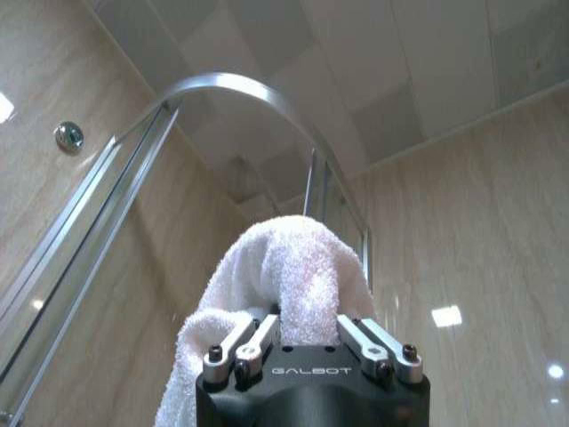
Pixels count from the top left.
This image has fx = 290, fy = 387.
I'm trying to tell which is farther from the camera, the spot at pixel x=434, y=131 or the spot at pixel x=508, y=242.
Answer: spot at pixel x=434, y=131
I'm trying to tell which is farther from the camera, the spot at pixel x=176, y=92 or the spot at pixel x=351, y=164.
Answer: spot at pixel x=351, y=164
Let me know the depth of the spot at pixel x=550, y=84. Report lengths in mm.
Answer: 1154
